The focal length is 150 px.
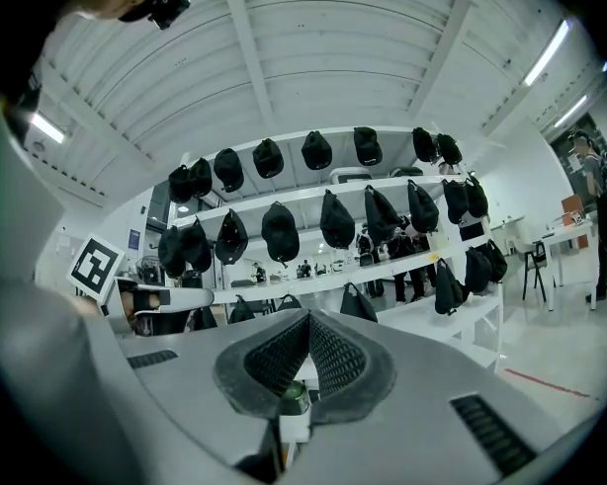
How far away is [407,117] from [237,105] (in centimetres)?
228.0

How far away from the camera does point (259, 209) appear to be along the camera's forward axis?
0.73 meters

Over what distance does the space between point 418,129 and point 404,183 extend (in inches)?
18.03

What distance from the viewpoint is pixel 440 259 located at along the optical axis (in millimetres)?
559

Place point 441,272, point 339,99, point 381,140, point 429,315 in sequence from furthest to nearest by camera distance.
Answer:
1. point 339,99
2. point 381,140
3. point 429,315
4. point 441,272

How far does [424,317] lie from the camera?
731mm

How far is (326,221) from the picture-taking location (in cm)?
61.7

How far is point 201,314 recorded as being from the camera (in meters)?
0.57

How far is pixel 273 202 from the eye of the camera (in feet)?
2.15

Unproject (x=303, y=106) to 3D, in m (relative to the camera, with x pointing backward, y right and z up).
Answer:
(-1.389, -0.021, 1.608)

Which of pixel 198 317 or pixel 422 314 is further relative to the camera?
pixel 422 314

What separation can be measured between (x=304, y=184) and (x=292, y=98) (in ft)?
3.57

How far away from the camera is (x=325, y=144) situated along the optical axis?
668 millimetres

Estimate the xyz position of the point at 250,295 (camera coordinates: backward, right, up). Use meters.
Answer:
(-0.619, -0.231, -0.233)

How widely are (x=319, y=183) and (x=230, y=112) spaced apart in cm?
139.3

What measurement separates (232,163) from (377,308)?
117.04 inches

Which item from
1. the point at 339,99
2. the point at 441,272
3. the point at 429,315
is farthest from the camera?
the point at 339,99

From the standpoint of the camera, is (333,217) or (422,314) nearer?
(333,217)

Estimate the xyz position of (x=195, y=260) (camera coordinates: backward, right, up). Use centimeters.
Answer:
(-62.8, -51.4, -8.7)

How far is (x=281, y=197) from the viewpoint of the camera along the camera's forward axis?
698 millimetres

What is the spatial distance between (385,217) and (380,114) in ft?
6.64

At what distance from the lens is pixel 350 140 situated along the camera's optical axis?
0.84 meters

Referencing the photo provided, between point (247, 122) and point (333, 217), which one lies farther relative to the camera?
point (247, 122)
